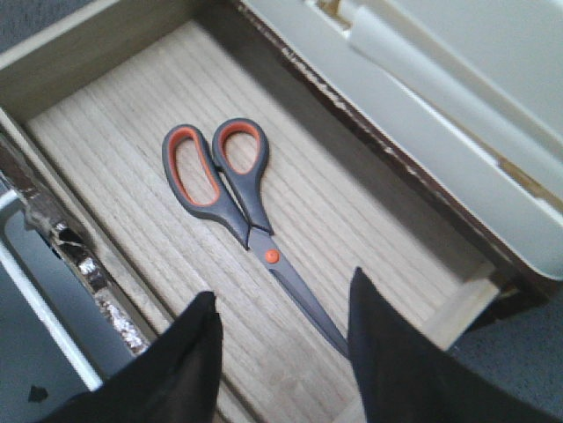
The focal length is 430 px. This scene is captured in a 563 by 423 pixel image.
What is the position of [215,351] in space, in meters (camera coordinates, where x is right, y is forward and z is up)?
(-0.015, 0.102, -0.035)

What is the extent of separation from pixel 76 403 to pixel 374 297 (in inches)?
2.56

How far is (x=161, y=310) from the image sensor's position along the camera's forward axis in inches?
9.00

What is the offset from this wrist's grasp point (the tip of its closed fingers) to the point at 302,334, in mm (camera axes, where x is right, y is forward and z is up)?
(12, 156, -52)

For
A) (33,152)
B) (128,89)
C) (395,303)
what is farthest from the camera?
(128,89)

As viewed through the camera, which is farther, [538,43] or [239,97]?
[239,97]

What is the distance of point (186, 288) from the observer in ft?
0.92

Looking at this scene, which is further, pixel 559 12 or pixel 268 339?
pixel 268 339

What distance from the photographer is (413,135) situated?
223 mm

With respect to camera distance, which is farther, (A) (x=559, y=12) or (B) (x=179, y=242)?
(B) (x=179, y=242)

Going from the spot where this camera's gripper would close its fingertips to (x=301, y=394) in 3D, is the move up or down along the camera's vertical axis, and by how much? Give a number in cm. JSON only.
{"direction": "down", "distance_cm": 8.2}

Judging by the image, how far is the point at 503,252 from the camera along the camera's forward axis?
211mm

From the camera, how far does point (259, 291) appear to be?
0.927ft

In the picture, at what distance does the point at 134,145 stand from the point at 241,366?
0.570 feet

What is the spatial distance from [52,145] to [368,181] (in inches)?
9.02

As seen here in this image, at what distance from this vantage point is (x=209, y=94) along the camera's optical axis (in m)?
0.35

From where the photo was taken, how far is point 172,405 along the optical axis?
0.229 ft

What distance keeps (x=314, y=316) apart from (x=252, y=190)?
0.10 meters

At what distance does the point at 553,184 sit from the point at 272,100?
0.712 ft

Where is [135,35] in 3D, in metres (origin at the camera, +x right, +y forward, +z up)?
(-0.113, 0.344, 0.130)

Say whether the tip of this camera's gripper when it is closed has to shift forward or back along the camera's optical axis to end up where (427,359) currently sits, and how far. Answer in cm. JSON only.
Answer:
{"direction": "back", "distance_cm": 3.9}

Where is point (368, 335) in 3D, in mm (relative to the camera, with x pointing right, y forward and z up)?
(19, 94, -29)

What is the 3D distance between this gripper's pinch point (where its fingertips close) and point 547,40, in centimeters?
13.0

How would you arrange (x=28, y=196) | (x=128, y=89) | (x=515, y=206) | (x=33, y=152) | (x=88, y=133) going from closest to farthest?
(x=515, y=206) → (x=28, y=196) → (x=33, y=152) → (x=88, y=133) → (x=128, y=89)

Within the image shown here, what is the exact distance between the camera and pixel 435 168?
222mm

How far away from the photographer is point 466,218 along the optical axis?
218 millimetres

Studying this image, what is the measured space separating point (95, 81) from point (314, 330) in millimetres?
252
